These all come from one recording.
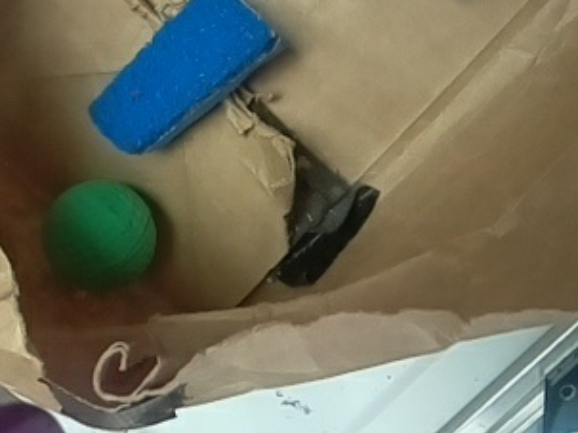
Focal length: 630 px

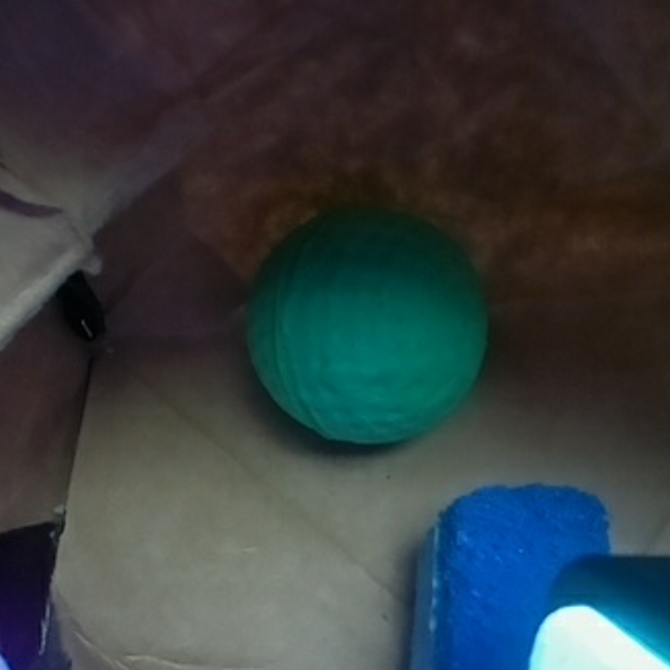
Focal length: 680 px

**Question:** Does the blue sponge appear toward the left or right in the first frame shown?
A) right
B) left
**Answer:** B)

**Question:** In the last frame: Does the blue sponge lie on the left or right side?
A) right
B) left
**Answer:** A)

